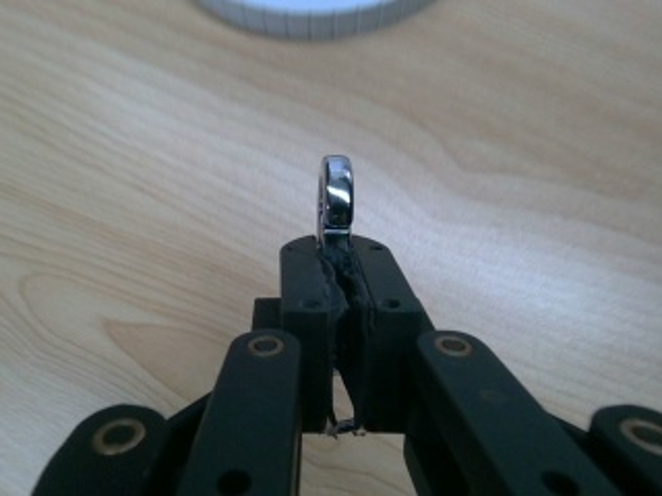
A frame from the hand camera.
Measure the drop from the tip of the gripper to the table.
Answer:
67 mm.
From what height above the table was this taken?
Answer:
178 mm.
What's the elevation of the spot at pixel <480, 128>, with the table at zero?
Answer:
0 mm.
